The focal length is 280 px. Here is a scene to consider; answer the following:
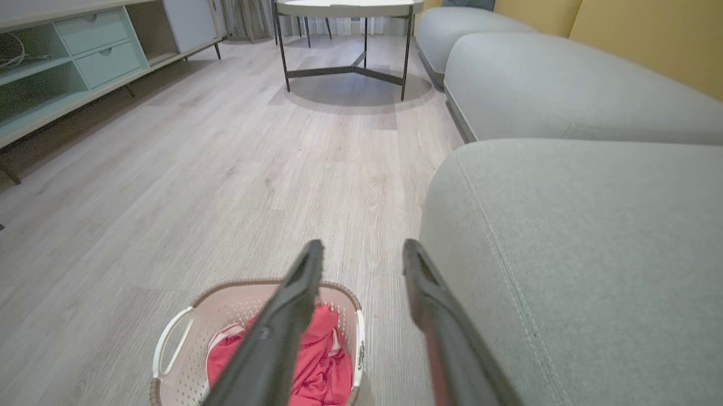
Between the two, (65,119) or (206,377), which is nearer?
(206,377)

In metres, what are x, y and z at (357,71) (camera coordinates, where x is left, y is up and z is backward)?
(0.020, 0.843, -1.799)

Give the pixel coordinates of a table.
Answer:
(350, 7)

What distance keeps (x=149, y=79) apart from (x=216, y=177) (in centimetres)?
170.7

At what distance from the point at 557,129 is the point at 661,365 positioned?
543 millimetres

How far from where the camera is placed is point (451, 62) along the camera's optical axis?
55.96 inches

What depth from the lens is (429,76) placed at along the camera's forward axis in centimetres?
195.8

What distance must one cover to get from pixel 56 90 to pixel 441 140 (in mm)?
1888

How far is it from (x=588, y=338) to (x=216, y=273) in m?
0.735

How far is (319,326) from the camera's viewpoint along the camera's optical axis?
0.485 metres

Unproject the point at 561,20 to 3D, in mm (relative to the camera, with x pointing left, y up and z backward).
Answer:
(-1097, 990, -1481)

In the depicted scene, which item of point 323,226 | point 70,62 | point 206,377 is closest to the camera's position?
point 206,377

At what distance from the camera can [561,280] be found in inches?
10.90

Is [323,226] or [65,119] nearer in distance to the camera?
[323,226]

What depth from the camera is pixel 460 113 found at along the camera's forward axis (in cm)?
121.4

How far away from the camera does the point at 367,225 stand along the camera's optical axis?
824 millimetres

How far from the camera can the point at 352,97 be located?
167.1 centimetres

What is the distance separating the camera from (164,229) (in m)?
0.834
